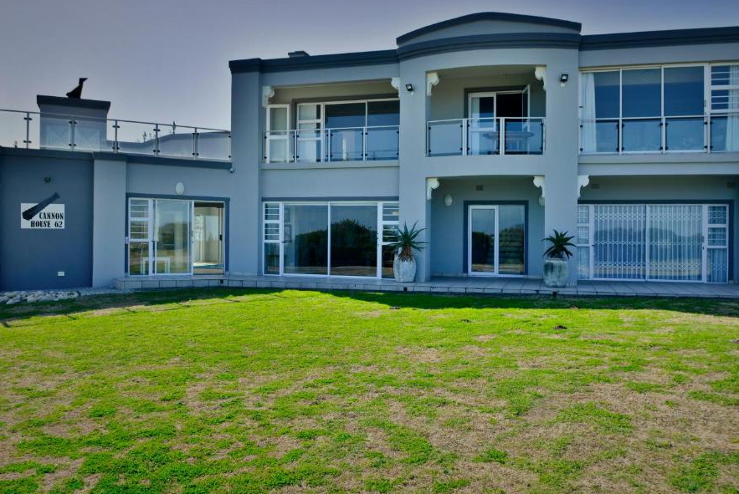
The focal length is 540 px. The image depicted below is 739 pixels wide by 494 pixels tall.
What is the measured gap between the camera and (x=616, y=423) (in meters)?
5.02

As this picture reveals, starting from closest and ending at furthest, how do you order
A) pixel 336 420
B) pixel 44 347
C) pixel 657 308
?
pixel 336 420 → pixel 44 347 → pixel 657 308

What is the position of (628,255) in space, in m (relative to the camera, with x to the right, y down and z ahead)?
(7.78, 0.25, 16.04)

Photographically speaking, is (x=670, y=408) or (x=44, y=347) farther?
(x=44, y=347)

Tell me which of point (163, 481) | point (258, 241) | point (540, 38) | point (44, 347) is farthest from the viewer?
point (258, 241)

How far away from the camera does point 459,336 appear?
8780mm

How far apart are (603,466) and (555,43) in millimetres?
13523

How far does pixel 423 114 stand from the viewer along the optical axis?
15.9 m

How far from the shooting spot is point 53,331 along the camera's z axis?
9754mm

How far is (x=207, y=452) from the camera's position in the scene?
4.54m

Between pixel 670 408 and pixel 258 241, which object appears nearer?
pixel 670 408

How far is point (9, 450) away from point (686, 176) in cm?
1711

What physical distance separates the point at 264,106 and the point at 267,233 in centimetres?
427

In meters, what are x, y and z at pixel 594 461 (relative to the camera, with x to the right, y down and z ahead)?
(1.79, 1.71, 4.27)

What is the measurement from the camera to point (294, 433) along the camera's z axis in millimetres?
4938

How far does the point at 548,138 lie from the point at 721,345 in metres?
8.57

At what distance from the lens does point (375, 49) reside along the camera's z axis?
16.8m

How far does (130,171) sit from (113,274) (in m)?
3.22

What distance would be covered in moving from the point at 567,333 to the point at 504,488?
212 inches

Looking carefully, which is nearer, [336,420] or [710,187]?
[336,420]

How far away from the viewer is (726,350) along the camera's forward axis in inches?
296

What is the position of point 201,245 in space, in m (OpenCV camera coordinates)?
(-6.27, -0.07, 20.21)

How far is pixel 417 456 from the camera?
4.43 m
